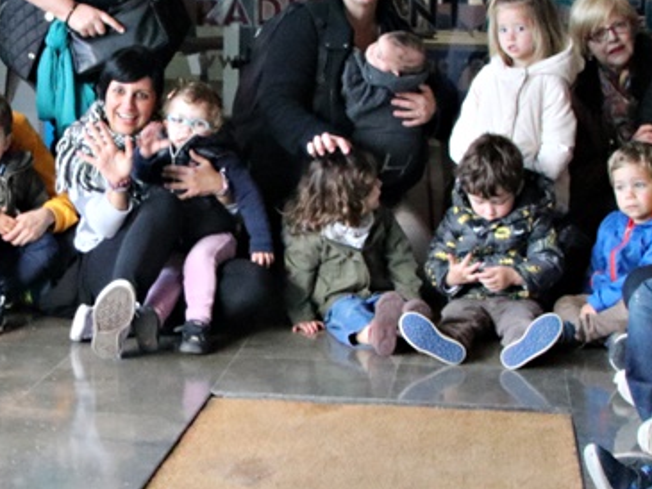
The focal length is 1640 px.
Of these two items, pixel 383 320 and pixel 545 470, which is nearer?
pixel 545 470

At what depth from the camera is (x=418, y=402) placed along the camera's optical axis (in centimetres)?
466

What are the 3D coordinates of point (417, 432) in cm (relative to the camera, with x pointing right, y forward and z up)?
(23, 437, -49)

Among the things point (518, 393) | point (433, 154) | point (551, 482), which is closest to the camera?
point (551, 482)

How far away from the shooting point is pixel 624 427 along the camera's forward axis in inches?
174

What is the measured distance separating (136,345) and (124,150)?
0.67m

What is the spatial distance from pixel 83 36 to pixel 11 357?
1.39 m

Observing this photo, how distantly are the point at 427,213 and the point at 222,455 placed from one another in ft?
6.64

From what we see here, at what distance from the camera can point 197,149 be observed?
551 cm

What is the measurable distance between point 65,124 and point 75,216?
57cm

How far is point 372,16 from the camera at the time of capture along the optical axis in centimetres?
593

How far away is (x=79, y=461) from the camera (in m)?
4.03

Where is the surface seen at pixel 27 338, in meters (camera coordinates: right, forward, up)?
(-0.99, 5.41, -0.31)

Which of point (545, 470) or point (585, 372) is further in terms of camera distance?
point (585, 372)

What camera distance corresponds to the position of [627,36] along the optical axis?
5910mm

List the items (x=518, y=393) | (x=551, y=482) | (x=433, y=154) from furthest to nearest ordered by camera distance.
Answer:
(x=433, y=154), (x=518, y=393), (x=551, y=482)

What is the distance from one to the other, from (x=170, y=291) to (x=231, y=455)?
1377 mm

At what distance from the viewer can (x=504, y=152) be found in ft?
17.4

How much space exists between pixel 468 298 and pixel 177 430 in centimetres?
144

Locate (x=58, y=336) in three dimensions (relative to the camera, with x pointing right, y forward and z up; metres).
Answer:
(-0.89, 5.45, -0.31)

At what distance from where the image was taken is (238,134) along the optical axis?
5.94m

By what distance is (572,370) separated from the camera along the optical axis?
5.04 meters
